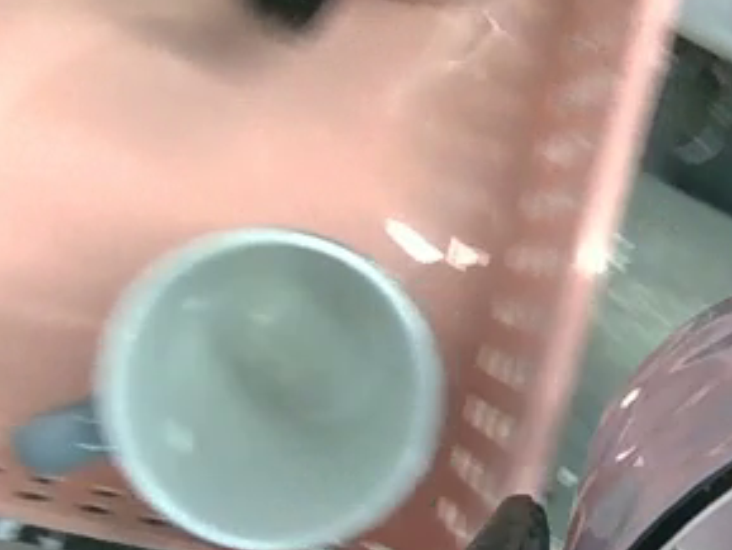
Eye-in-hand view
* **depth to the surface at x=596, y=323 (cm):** 33
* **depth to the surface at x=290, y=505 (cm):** 25
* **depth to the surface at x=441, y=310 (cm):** 32
